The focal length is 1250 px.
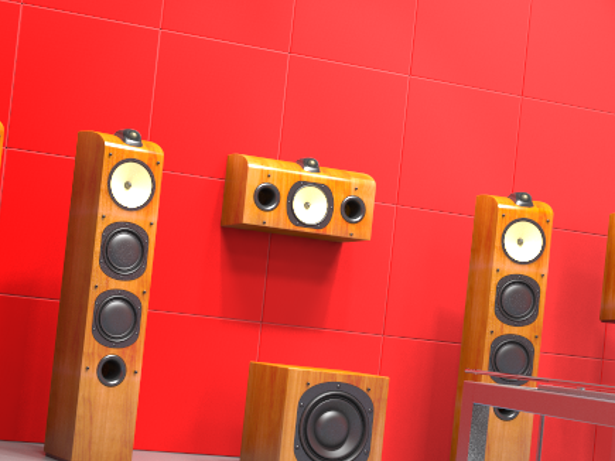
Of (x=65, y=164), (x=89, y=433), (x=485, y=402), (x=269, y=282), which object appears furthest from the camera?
(x=269, y=282)

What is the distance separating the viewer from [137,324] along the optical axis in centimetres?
386

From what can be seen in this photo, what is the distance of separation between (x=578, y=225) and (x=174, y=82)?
1777mm

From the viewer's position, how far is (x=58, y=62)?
4.33 metres

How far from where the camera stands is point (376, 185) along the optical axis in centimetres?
481

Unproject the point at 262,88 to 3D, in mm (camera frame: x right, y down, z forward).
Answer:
(-168, -520, 4636)

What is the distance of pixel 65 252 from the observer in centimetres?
396

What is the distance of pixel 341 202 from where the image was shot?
187 inches

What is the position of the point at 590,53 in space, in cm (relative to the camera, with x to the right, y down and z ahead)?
(114, -71, 521)

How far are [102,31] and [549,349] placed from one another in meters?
2.17

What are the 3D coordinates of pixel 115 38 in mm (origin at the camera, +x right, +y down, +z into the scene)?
(-678, -673, 4418)

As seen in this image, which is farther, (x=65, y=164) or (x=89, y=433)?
(x=65, y=164)

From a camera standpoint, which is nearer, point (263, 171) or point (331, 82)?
point (263, 171)

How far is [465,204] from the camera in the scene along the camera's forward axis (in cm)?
496

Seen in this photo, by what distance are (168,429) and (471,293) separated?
119 centimetres

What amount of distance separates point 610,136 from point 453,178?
75 cm

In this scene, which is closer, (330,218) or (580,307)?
(330,218)

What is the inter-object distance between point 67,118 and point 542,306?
178 cm

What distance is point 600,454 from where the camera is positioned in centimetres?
517

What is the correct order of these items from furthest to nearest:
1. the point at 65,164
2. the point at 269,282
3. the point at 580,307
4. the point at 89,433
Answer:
the point at 580,307 > the point at 269,282 > the point at 65,164 > the point at 89,433

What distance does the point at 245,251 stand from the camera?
458 cm

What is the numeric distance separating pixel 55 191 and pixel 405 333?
1.45m

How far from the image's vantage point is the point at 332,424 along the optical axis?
402 cm
